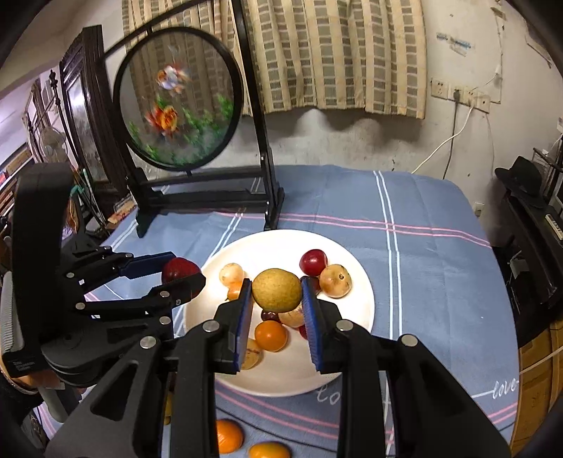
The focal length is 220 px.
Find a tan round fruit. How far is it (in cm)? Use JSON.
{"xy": [335, 280], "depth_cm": 27.0}
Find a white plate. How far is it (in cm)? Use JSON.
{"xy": [286, 372], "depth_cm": 21.6}
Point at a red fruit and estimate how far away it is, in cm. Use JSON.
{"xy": [178, 267], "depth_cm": 17.2}
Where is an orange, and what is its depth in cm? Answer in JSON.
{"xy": [270, 334], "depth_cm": 22.8}
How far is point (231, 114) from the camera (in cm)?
31.9
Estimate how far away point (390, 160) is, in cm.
90.5
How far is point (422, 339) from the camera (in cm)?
20.7
